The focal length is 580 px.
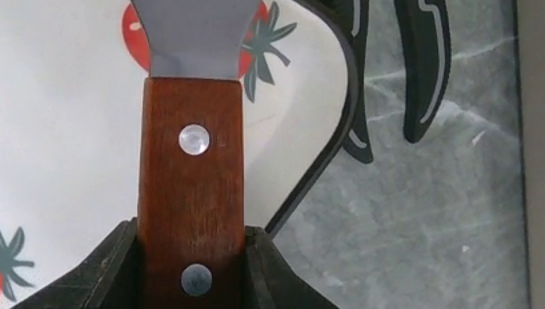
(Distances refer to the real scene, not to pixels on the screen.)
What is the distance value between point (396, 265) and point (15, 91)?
222 millimetres

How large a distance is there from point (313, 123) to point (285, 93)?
0.017 m

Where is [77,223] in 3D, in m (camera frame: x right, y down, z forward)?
(-0.078, 0.027, 0.223)

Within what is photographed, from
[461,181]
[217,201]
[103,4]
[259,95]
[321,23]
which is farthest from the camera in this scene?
[461,181]

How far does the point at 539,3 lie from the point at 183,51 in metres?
0.160

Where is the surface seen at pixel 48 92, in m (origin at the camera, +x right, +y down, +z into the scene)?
(-0.077, -0.021, 0.192)

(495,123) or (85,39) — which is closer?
(85,39)

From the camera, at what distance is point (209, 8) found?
13.2 centimetres

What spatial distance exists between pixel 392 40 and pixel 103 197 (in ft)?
0.439

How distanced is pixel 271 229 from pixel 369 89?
0.073 metres

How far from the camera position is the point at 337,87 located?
22.7 cm

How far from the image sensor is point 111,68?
19.7cm

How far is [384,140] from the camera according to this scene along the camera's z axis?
272 mm

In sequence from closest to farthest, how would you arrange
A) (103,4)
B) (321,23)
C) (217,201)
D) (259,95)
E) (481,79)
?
(217,201) < (103,4) < (321,23) < (259,95) < (481,79)

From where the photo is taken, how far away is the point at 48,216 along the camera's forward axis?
21.6cm

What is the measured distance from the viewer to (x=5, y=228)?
211mm

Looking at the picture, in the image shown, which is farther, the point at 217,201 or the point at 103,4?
the point at 103,4

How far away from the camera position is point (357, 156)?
25.8 centimetres

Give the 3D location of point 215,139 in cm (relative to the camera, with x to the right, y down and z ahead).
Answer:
(-1.4, -0.4, 13.6)

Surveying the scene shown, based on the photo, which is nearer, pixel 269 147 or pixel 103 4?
pixel 103 4

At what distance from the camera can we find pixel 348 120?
0.768ft

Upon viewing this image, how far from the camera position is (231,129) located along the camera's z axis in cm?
13.7

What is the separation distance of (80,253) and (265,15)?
12.1 cm
